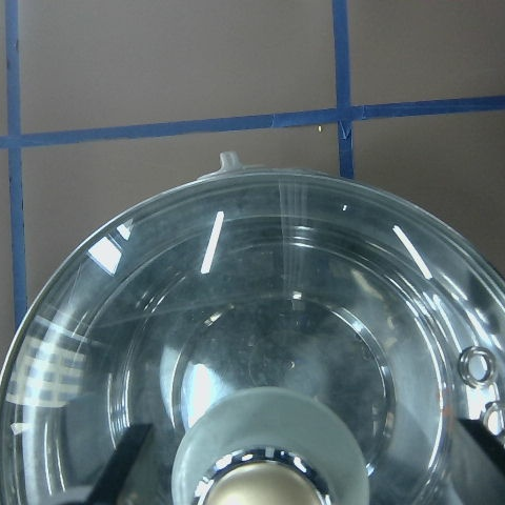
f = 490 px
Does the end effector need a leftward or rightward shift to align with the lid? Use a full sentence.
With the gripper as reference, the lid sits to the left.
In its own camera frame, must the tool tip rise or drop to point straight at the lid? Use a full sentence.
To line up on the lid, the camera view shows the gripper should go up.
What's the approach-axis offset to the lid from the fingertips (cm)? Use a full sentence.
Only counting the approach direction, the lid is forward of the fingertip plane by 12.2 centimeters.
